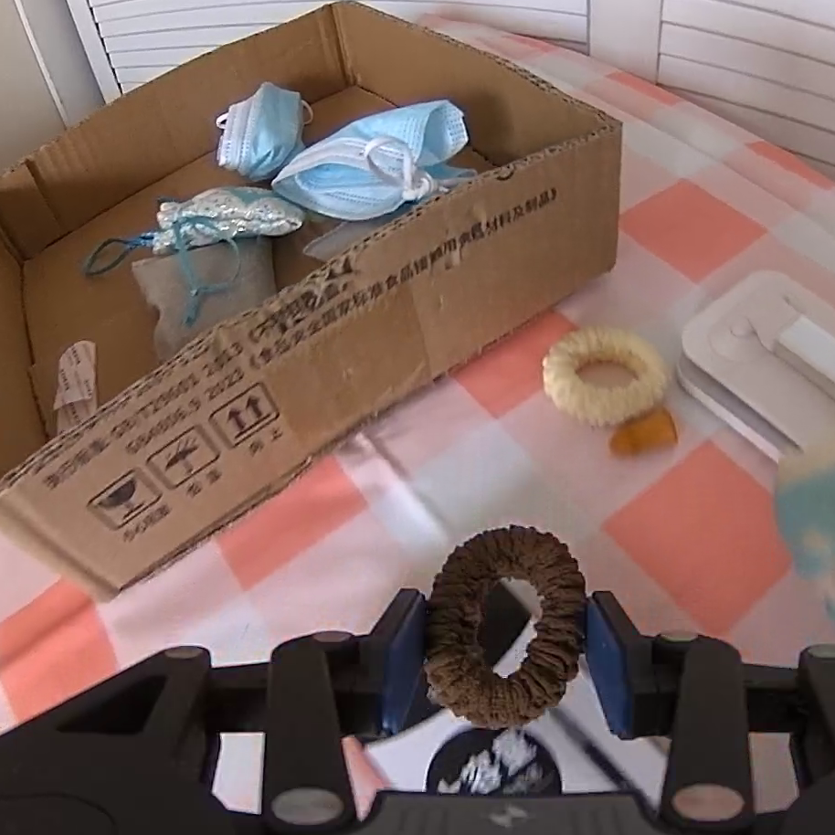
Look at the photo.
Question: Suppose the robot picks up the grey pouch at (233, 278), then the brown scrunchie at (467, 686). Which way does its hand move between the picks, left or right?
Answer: right

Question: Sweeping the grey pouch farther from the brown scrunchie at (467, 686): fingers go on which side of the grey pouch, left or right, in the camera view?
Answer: right

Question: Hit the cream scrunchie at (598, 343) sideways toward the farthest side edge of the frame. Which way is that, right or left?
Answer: left

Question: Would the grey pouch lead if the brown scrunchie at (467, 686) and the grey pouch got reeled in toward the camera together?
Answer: no

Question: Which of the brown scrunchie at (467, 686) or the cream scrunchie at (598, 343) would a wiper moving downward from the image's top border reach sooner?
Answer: the cream scrunchie

